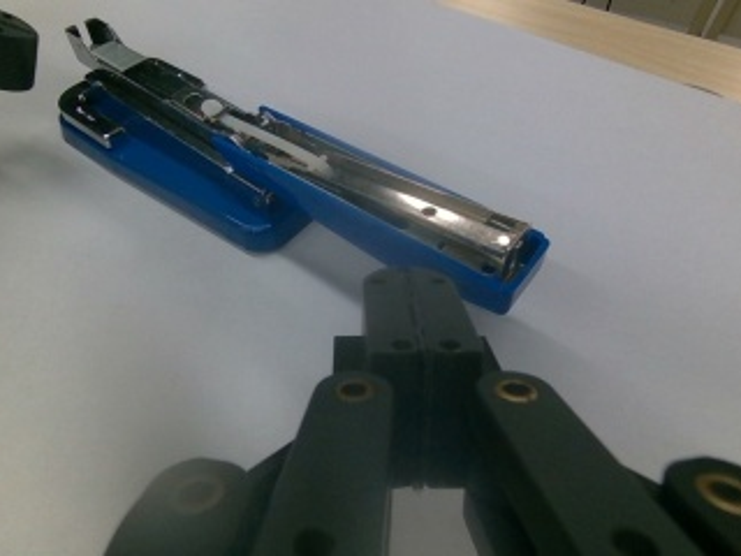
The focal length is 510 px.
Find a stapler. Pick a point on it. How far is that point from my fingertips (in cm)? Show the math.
Where the fingertips would meet: pixel (398, 306), depth ≈ 11.2 cm
Stapler: pixel (332, 193), depth ≈ 15.5 cm
Ahead = object depth - fingertip depth = 15.5 - 11.2 = 4.3 cm
Right of the fingertips ≈ -1.7 cm
Down from the fingertips ≈ -3.2 cm
Distance = sqrt(ahead^2 + right^2 + down^2) = sqrt(4.3^2 + (-1.7)^2 + (-3.2)^2) = 5.6 cm
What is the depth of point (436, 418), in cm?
7.7
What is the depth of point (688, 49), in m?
0.306
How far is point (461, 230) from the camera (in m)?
0.135
